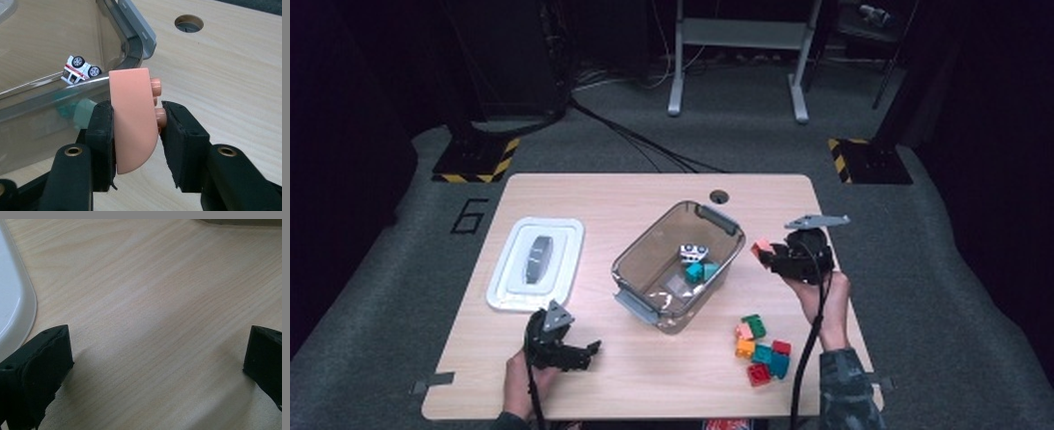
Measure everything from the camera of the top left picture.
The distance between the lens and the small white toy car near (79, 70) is 10.3 in.
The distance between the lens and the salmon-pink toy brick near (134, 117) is 3.6 in.
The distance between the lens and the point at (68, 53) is 11.8 in.
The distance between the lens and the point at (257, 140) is 10.4 in.
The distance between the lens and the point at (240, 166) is 2.6 in.
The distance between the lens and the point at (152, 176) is 9.4 in.
